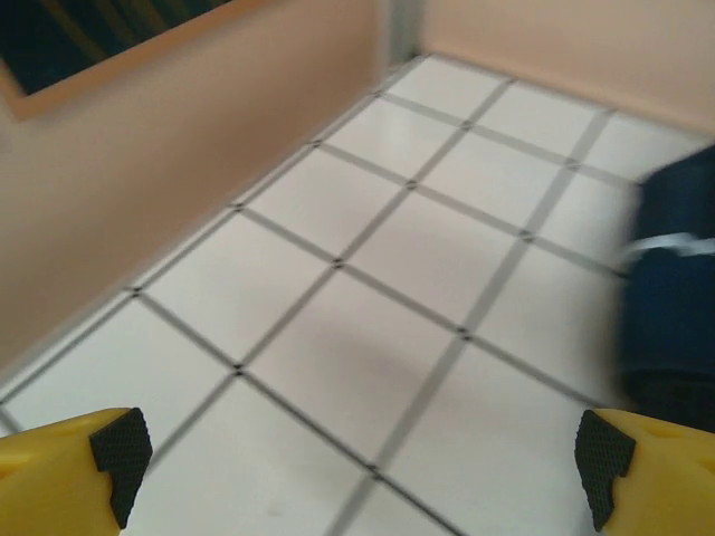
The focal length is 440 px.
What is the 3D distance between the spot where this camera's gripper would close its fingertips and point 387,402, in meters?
0.164

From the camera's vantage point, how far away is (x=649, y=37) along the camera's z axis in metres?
0.396

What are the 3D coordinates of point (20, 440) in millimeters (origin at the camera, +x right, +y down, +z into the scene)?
(-57, 29, 75)

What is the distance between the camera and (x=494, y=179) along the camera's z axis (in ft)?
1.201

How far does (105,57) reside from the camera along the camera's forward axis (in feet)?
0.915

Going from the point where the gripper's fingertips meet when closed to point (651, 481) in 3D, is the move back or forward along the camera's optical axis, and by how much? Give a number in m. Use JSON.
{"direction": "back", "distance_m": 0.021}

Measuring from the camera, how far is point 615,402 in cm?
24.8

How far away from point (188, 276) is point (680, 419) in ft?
0.999

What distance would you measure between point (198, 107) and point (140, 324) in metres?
0.174

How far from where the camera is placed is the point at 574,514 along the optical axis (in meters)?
0.214

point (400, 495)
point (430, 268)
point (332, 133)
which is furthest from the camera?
point (332, 133)

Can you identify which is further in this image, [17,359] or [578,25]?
[578,25]

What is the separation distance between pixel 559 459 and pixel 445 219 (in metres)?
0.181

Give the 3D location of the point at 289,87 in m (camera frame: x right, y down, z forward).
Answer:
(-0.062, -0.172, 0.414)

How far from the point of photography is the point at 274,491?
0.735 feet

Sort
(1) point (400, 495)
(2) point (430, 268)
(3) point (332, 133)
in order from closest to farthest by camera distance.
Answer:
(1) point (400, 495), (2) point (430, 268), (3) point (332, 133)

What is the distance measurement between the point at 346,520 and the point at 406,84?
407mm

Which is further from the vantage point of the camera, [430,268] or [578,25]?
[578,25]

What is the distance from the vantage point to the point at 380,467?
9.05 inches

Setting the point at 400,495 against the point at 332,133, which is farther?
the point at 332,133

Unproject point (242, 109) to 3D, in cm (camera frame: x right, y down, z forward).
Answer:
(-9.7, -13.8, 37.9)

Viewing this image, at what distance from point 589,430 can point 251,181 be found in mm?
333

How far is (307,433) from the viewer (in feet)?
0.793

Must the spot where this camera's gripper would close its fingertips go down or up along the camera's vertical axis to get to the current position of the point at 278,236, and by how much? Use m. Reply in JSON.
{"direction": "up", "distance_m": 0.060}

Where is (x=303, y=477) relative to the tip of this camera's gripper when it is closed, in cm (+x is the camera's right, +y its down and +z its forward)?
(-2.8, 7.3, 13.4)

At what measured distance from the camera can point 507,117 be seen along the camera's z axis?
1.378 ft

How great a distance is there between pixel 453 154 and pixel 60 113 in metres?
0.292
